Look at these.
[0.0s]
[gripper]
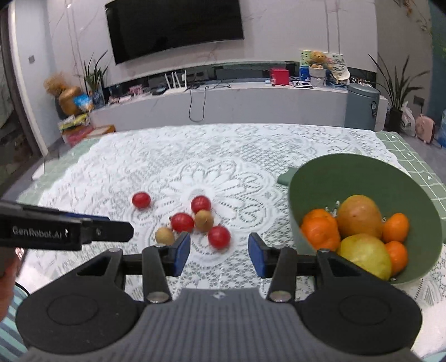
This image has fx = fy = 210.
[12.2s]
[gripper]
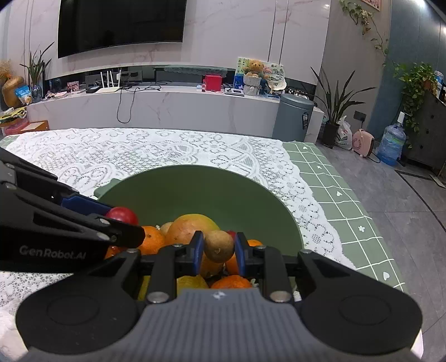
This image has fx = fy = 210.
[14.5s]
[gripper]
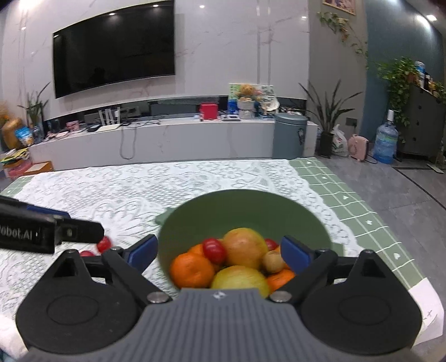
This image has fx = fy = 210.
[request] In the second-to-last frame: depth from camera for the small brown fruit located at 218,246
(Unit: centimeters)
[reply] approx. 13.6 cm
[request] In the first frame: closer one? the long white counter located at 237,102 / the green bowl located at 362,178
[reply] the green bowl
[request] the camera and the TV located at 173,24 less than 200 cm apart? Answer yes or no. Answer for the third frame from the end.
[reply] yes
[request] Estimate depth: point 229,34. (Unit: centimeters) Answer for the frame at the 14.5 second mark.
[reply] approx. 140.5 cm
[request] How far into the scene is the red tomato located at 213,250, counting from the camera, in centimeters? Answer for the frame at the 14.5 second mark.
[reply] approx. 22.7 cm
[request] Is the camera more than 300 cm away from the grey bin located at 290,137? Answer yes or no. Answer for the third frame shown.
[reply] no
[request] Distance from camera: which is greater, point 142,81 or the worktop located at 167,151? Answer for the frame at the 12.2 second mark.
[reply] point 142,81
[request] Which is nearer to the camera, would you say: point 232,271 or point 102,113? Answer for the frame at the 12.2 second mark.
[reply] point 232,271
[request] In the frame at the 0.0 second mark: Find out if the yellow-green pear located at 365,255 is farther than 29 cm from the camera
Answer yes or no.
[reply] no
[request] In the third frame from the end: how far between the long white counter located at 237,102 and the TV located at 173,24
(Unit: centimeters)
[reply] approx. 87.5 cm
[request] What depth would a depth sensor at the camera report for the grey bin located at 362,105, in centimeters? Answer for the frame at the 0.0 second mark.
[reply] approx. 108.3 cm
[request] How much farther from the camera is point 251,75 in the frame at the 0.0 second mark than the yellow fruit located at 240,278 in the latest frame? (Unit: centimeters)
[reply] 142.6 cm
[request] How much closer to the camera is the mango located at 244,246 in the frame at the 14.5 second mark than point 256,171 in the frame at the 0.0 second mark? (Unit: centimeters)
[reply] 14.4 cm
